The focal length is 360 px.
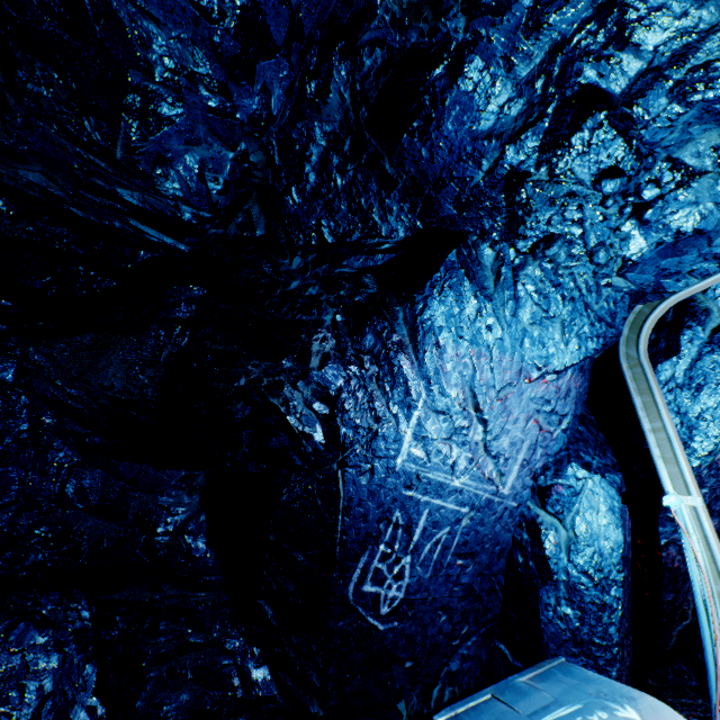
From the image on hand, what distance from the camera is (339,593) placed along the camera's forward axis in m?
2.93

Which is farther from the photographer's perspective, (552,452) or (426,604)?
(552,452)

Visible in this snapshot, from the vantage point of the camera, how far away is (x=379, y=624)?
308cm

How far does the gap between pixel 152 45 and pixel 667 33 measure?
8.88ft

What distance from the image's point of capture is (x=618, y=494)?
11.2ft

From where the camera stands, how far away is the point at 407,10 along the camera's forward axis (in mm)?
2131

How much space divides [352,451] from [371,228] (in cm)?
184

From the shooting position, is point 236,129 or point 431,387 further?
point 431,387

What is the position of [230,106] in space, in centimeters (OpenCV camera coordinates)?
(-59, -115, 163)

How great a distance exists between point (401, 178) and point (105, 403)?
287 cm

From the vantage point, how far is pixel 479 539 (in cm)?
335

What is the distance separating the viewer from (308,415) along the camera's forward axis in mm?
2818

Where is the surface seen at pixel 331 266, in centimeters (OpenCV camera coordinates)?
(-24, -79, 302)

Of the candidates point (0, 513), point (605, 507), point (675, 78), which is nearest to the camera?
point (675, 78)

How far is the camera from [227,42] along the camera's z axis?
134cm

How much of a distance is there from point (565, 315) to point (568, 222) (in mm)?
823

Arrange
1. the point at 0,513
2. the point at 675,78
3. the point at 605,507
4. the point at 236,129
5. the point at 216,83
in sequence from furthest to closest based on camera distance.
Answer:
1. the point at 605,507
2. the point at 0,513
3. the point at 675,78
4. the point at 236,129
5. the point at 216,83

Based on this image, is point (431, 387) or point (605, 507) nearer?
point (431, 387)

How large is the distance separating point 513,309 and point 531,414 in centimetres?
104

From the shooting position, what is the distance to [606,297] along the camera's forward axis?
3336 mm

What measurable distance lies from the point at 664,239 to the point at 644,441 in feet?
6.23

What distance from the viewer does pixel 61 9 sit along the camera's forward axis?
106cm

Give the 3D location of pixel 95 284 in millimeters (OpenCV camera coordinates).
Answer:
(-2241, -642, 3045)
